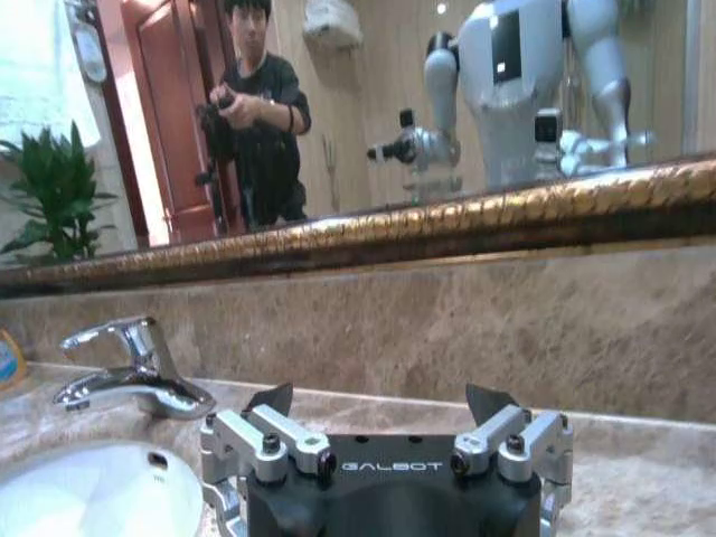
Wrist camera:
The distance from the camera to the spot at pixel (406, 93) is 264 centimeters.
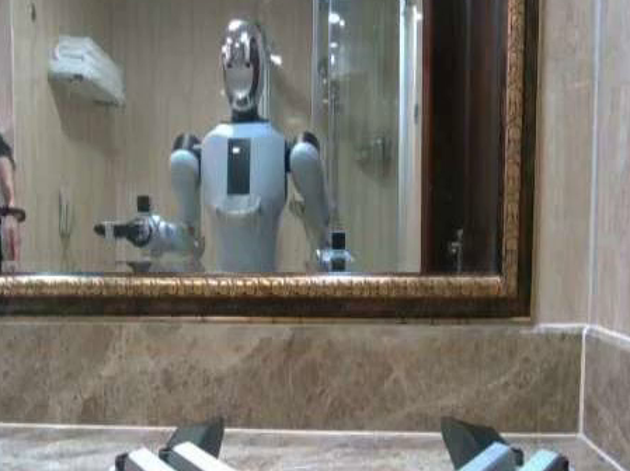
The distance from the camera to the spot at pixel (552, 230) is 71 centimeters.
